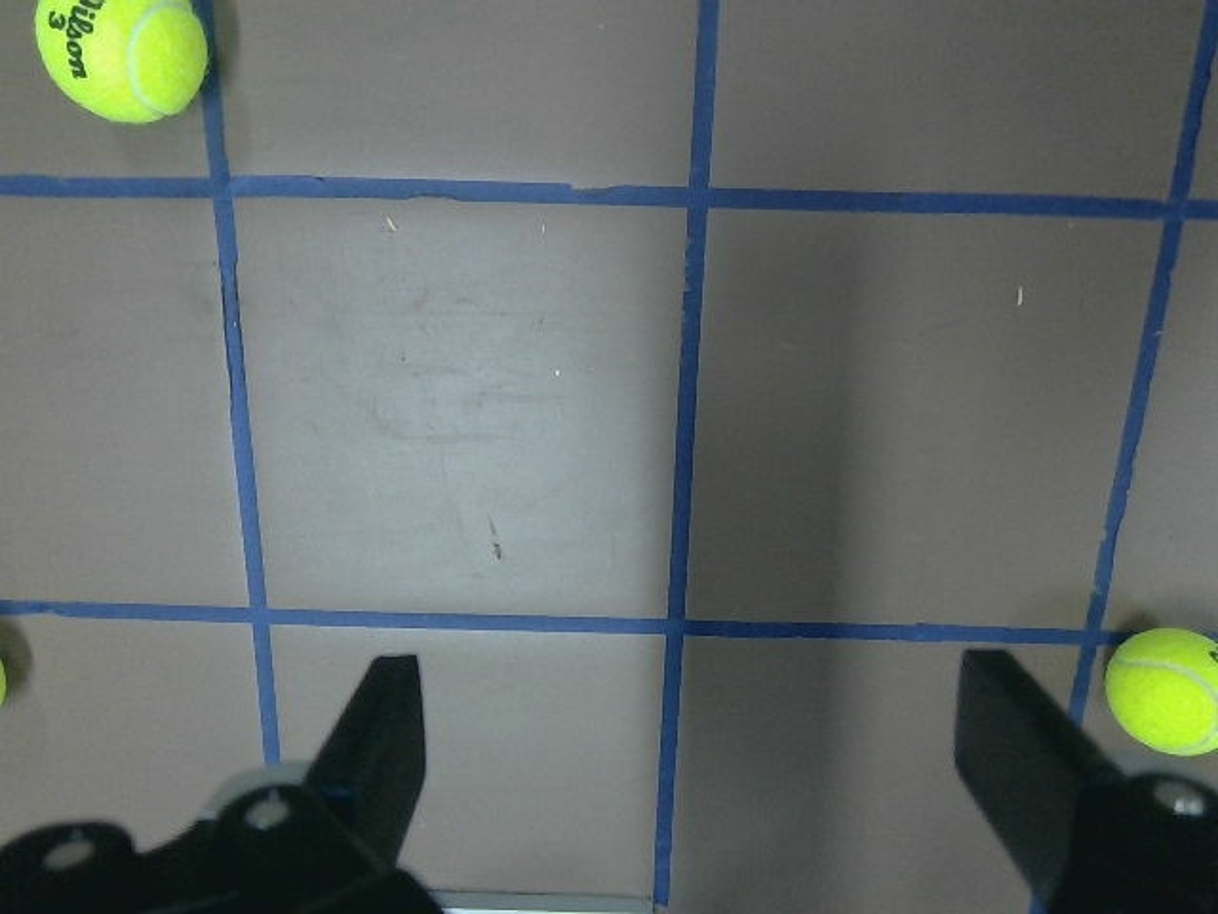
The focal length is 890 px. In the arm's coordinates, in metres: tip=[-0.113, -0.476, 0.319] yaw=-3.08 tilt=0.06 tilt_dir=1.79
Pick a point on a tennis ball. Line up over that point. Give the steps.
Tennis ball: pixel (128, 58)
Going straight down, the gripper lands at: (653, 370)
Error right in the picture ≈ -0.218 m
Error up in the picture ≈ 0.148 m
Picture right, in the arm's axes = (cos(yaw), sin(yaw)) = (cos(-3.08), sin(-3.08)) = (-0.998, -0.062)
Picture up, in the arm's axes = (-sin(yaw), cos(yaw)) = (0.062, -0.998)
Move = error right × picture right + error up × picture up = -0.218 × (-0.998, -0.062) + 0.148 × (0.062, -0.998) = (0.227, -0.134) m
Goal = tip + move = (-0.113, -0.476) + (0.227, -0.134) = (0.114, -0.610) m
Length of the move = √(0.227² + (-0.134)²) = 0.264 m
Already lined up (within 0.02 m)? 0.264 ≥ 0.02, so no
